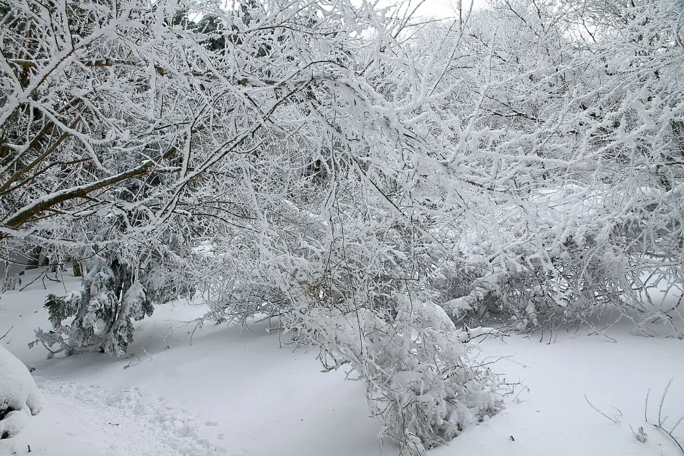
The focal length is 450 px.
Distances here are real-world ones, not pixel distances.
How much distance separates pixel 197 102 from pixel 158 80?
1.80ft

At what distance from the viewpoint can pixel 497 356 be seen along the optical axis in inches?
213

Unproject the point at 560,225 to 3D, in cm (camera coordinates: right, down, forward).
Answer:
(259, -3, 537)

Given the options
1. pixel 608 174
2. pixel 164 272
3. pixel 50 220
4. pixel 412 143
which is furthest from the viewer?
pixel 164 272

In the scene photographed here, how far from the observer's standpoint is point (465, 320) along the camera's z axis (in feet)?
23.1

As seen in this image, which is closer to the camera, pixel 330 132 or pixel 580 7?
pixel 330 132

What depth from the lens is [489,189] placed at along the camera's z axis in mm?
2146

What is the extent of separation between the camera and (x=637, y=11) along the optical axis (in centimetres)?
449

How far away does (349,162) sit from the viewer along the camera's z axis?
249 cm

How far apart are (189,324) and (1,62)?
8439 mm

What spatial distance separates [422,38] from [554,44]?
315 cm

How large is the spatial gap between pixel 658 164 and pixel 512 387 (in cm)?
247

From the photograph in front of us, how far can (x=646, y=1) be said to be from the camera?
442 centimetres

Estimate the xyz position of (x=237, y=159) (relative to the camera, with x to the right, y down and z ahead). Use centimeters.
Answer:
(-81, -54, 352)

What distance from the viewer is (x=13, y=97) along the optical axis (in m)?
2.20

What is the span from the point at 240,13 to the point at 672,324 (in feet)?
18.9

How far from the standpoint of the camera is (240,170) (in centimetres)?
421

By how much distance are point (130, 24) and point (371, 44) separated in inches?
57.3

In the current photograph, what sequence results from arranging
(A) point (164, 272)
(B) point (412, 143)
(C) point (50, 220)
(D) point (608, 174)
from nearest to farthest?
1. (B) point (412, 143)
2. (C) point (50, 220)
3. (D) point (608, 174)
4. (A) point (164, 272)

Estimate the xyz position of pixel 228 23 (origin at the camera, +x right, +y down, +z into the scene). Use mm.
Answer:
(-636, -1143, 2529)

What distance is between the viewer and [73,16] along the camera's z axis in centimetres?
354

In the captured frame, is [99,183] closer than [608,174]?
Yes

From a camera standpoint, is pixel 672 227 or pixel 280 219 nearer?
pixel 280 219
